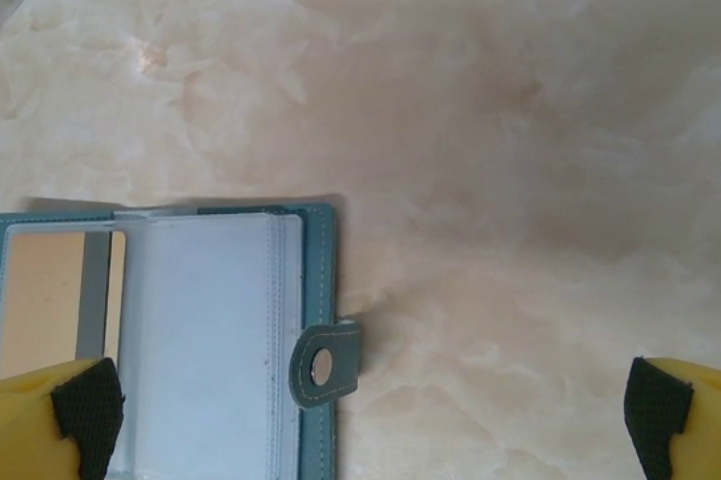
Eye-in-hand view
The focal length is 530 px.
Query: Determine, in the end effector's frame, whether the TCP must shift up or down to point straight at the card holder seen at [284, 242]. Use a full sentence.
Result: In the tool frame, the vertical direction toward the card holder seen at [284, 242] is down.
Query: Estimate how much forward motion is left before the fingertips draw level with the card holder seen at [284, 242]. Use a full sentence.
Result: Depth-wise, along the approach, the card holder seen at [284, 242] lies in front of the fingers by 9 cm.
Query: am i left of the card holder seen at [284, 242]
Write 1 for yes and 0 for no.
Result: 0
